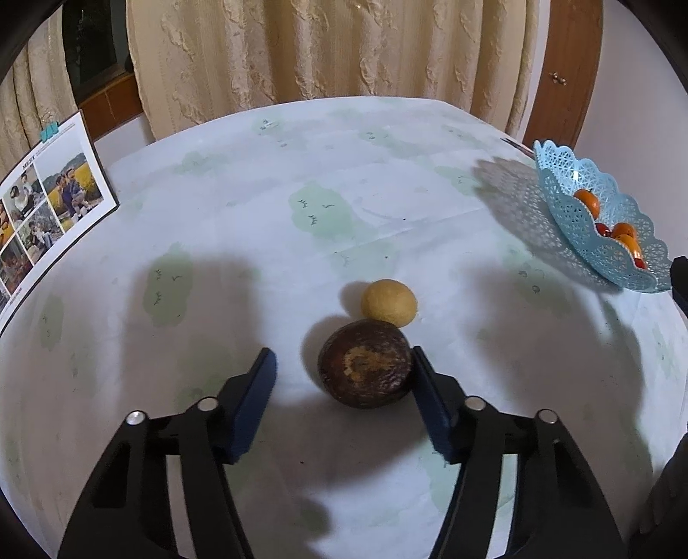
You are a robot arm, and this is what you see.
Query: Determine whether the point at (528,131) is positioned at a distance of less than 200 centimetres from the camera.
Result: Yes.
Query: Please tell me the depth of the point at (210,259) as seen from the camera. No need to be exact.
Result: 16 centimetres.
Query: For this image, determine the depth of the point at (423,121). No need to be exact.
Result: 33 centimetres.
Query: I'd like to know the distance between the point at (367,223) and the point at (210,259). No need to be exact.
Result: 11 centimetres.
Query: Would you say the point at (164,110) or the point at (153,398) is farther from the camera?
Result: The point at (164,110).
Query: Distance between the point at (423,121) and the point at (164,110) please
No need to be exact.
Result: 52 centimetres.
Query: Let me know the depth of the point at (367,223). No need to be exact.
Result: 18 centimetres.
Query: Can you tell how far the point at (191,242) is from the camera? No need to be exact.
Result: 18 centimetres.
